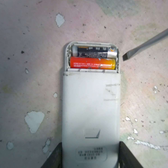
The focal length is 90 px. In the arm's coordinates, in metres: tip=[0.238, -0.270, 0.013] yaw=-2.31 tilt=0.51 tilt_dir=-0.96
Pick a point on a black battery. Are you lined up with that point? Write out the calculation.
Black battery: at (94, 51)
Spot straight below the gripper: (89, 146)
Offset right in the picture ≈ 0.004 m
Offset up in the picture ≈ 0.088 m
Picture right, in the arm's axes = (cos(yaw), sin(yaw)) = (cos(-2.31), sin(-2.31)) = (-0.674, -0.739)
Picture up, in the arm's axes = (-sin(yaw), cos(yaw)) = (0.739, -0.674)
Move = offset right × picture right + offset up × picture up = 0.004 × (-0.674, -0.739) + 0.088 × (0.739, -0.674) = (0.062, -0.062) m
Goal = tip + move = (0.238, -0.270) + (0.062, -0.062) = (0.300, -0.332) m
Distance to move = √(0.062² + (-0.062)²) = 0.088 m
Lined up (within 0.02 m)? 0.088 ≥ 0.02, so no
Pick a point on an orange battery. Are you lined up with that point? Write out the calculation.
Orange battery: at (92, 64)
Spot straight below the gripper: (89, 146)
Offset right in the picture ≈ 0.002 m
Offset up in the picture ≈ 0.074 m
Picture right, in the arm's axes = (cos(yaw), sin(yaw)) = (cos(-2.31), sin(-2.31)) = (-0.674, -0.739)
Picture up, in the arm's axes = (-sin(yaw), cos(yaw)) = (0.739, -0.674)
Move = offset right × picture right + offset up × picture up = 0.002 × (-0.674, -0.739) + 0.074 × (0.739, -0.674) = (0.053, -0.051) m
Goal = tip + move = (0.238, -0.270) + (0.053, -0.051) = (0.291, -0.321) m
Distance to move = √(0.053² + (-0.051)²) = 0.074 m
Lined up (within 0.02 m)? 0.074 ≥ 0.02, so no
